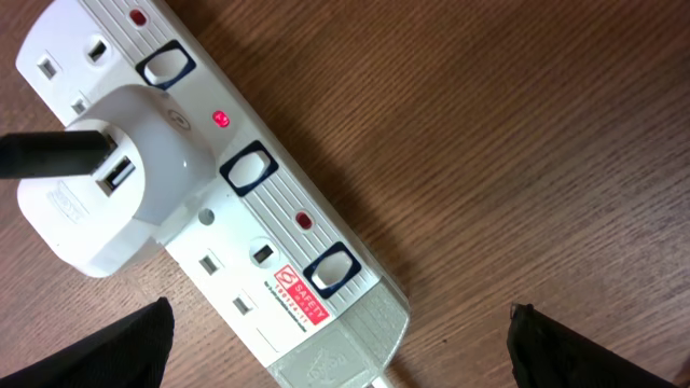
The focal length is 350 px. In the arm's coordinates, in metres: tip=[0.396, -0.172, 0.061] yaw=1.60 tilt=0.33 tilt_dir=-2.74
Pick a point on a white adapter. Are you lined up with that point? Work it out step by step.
White adapter: at (199, 189)
Going straight down, the gripper lands at: (357, 262)
Offset right in the picture ≈ -0.057 m
Offset up in the picture ≈ 0.032 m
Picture right, in the arm's axes = (cos(yaw), sin(yaw)) = (cos(1.60), sin(1.60)) = (-0.029, 1.000)
Picture up, in the arm's axes = (-sin(yaw), cos(yaw)) = (-1.000, -0.029)
Move = offset right * picture right + offset up * picture up = -0.057 * (-0.029, 1.000) + 0.032 * (-1.000, -0.029) = (-0.030, -0.058) m
Target = tip + move = (0.396, -0.172) + (-0.030, -0.058) = (0.366, -0.230) m
Distance to move = sqrt((-0.030)^2 + (-0.058)^2) = 0.065 m
Lined up (within 0.02 m)? 0.065 >= 0.02, so no
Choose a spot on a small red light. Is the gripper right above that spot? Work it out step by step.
Small red light: at (221, 119)
Going straight down, the gripper lands at: (357, 262)
Offset right in the picture ≈ -0.056 m
Offset up in the picture ≈ 0.059 m
Picture right, in the arm's axes = (cos(yaw), sin(yaw)) = (cos(1.60), sin(1.60)) = (-0.029, 1.000)
Picture up, in the arm's axes = (-sin(yaw), cos(yaw)) = (-1.000, -0.029)
Move = offset right * picture right + offset up * picture up = -0.056 * (-0.029, 1.000) + 0.059 * (-1.000, -0.029) = (-0.057, -0.058) m
Target = tip + move = (0.396, -0.172) + (-0.057, -0.058) = (0.339, -0.230) m
Distance to move = sqrt((-0.057)^2 + (-0.058)^2) = 0.081 m
Lined up (within 0.02 m)? 0.081 >= 0.02, so no
